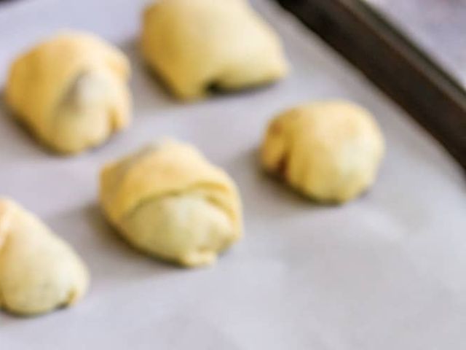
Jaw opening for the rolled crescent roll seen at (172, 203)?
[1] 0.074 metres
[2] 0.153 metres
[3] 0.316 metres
1
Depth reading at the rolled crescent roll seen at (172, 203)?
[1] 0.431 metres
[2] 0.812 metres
2
